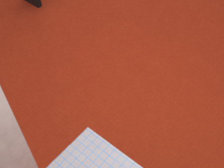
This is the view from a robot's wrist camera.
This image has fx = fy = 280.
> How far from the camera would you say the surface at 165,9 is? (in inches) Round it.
around 86 inches
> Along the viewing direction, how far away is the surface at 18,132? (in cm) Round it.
around 94 centimetres
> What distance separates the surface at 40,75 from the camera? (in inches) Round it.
around 68 inches
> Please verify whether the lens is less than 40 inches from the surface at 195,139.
no
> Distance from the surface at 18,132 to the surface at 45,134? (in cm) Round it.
around 53 centimetres
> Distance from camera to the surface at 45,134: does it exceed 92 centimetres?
yes
